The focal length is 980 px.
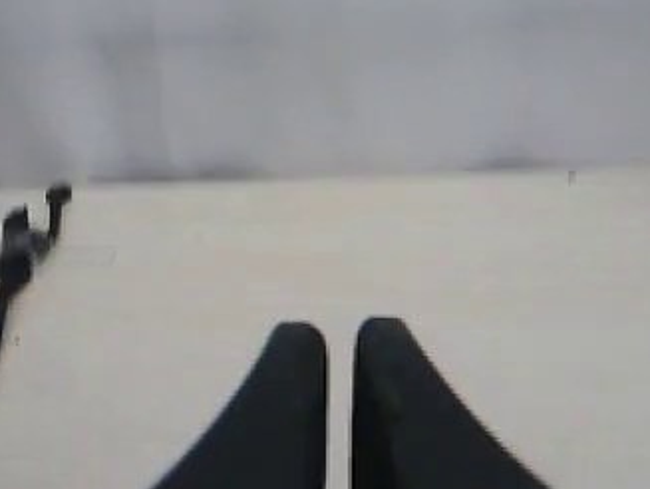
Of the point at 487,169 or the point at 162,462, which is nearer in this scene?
the point at 162,462

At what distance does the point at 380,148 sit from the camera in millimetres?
754

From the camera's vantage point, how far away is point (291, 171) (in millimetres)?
765

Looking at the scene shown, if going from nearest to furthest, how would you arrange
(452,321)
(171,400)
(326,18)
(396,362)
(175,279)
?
1. (396,362)
2. (171,400)
3. (452,321)
4. (175,279)
5. (326,18)

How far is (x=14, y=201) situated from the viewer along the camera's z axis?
2.440 feet

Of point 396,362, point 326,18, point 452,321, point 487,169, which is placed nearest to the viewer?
point 396,362

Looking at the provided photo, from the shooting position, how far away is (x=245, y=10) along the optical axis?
703mm

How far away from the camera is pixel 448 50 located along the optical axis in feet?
2.350

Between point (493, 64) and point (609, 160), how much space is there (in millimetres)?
121

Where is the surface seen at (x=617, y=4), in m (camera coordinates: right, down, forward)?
(0.210, -0.172, 0.700)

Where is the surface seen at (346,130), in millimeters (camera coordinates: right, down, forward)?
(17, -88, 747)

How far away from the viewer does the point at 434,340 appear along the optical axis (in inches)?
21.86

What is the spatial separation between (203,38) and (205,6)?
24 mm

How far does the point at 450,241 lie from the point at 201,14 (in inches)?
9.62

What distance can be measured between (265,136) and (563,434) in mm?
357

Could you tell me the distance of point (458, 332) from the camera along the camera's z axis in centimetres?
56.3

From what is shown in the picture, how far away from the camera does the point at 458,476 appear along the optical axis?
0.082m

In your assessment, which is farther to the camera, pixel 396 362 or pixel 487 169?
pixel 487 169

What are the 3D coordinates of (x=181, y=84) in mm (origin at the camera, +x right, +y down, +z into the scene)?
(-108, -121, 730)

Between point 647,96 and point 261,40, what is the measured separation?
291 millimetres

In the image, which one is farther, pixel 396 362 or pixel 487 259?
pixel 487 259

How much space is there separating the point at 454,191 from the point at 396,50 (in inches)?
4.45

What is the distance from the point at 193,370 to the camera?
1.771 ft
